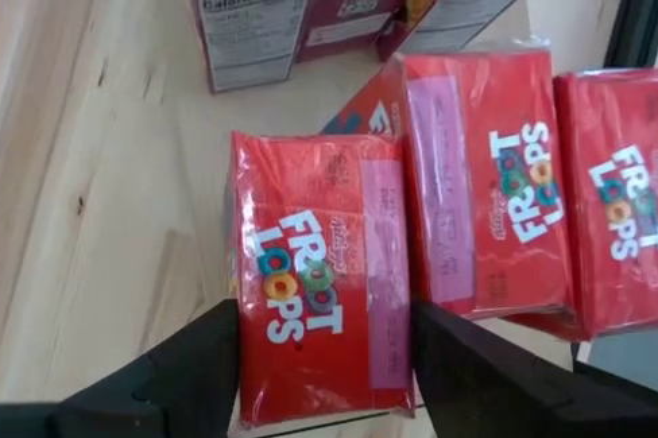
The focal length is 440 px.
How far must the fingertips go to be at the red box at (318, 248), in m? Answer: 0.021 m
